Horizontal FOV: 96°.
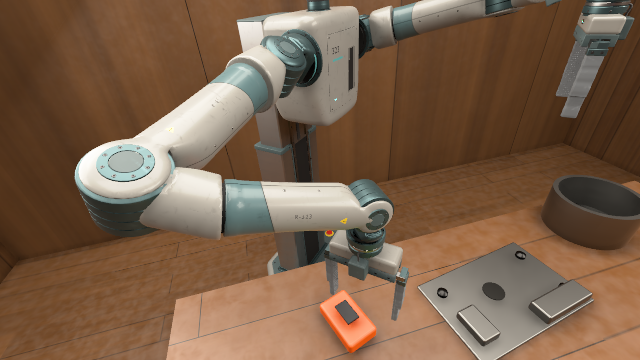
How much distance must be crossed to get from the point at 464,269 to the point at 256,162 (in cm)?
153.4

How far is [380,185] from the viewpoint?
239.3cm

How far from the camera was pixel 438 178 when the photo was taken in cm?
242.0

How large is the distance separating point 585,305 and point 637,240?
0.364 m

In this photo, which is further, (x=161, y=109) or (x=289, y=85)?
(x=161, y=109)

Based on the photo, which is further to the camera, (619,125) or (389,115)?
(619,125)

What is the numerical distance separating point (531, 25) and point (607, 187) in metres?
1.673

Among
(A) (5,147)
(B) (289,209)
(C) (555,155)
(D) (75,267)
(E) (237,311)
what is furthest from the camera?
(C) (555,155)

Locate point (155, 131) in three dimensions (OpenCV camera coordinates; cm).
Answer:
(-22.0, -6.5, 38.9)

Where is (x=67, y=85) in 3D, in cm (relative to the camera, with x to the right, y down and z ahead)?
(-131.8, -49.3, 151.9)

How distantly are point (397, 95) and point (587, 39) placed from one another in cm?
156.7

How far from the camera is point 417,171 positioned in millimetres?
2474

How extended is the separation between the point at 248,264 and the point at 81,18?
152.6cm

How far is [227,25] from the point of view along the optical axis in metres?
1.566

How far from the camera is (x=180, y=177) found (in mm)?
357

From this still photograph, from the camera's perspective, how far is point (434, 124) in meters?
2.265

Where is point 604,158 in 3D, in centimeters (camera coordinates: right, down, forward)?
(240.4, -18.2, 245.9)

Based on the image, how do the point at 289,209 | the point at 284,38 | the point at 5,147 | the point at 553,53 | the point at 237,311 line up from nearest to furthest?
the point at 289,209 < the point at 284,38 < the point at 237,311 < the point at 5,147 < the point at 553,53

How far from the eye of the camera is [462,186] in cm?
230.6

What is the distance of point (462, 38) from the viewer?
1.955 m

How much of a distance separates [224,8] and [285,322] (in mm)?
1542

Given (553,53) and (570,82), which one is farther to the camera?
(553,53)

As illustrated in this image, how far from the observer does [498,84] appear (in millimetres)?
2226
